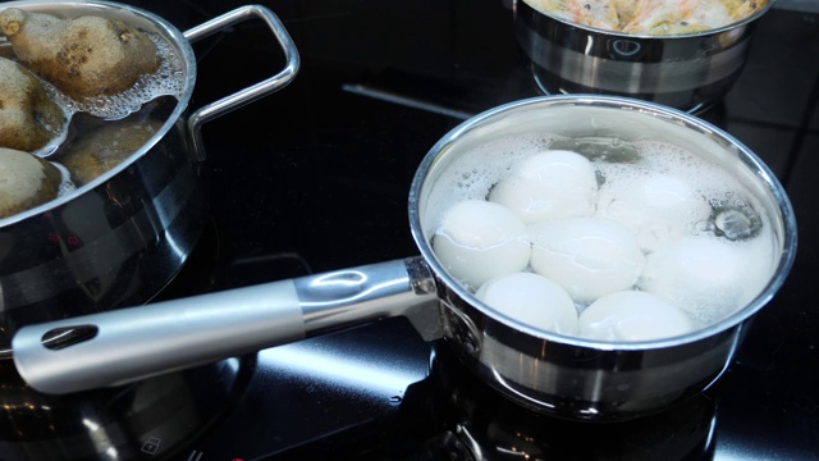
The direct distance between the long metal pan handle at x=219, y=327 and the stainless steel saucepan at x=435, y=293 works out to 4 in.
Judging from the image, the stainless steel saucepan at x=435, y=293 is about 13 in long.
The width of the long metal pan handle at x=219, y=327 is 1 in.
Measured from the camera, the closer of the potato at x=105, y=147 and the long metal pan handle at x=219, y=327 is the long metal pan handle.
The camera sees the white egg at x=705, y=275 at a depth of 22 in.
